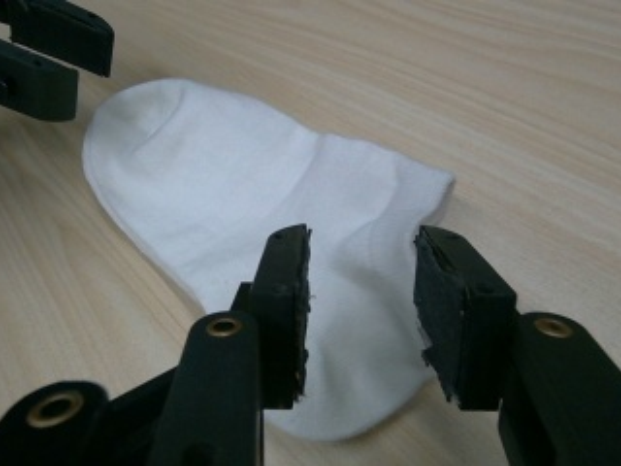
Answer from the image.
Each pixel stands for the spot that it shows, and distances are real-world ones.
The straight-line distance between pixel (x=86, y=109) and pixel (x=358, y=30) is 15.3 centimetres.
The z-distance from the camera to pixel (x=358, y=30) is 21.2 centimetres.
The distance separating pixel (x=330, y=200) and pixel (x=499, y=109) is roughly 8.0 centimetres.
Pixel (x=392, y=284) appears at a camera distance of 12.6 centimetres.
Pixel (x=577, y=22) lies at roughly 17.9 centimetres from the camera.
